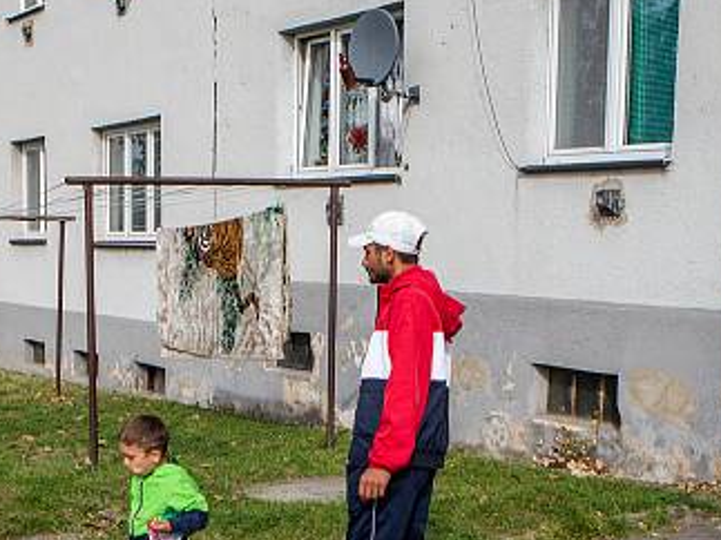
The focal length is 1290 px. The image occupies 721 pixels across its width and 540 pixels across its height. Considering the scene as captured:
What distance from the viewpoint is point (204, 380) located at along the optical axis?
13734 millimetres

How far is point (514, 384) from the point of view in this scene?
9607 mm

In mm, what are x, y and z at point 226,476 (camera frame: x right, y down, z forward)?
(-937, 1443, 8887)

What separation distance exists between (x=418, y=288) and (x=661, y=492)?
13.7 feet

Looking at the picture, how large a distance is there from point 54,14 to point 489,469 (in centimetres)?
1055

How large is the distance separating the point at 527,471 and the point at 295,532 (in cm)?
252

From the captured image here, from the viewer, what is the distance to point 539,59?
31.5 ft

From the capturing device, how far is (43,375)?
17928 millimetres

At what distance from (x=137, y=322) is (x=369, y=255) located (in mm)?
10756

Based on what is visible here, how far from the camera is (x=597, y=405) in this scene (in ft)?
30.2

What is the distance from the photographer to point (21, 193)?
18733 millimetres

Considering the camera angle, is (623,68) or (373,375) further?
(623,68)

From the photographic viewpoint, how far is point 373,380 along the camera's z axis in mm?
4365

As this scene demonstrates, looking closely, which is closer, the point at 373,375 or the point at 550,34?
the point at 373,375

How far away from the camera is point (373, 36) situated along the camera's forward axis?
419 inches

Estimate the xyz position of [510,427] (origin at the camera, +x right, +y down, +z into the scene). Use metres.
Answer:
(1.12, 1.19, 9.68)

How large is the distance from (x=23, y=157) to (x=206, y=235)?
354 inches

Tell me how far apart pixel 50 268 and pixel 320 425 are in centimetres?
736

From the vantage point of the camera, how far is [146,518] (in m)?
4.86

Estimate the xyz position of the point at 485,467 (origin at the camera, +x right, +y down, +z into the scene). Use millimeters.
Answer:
(887, 1409, 9146)
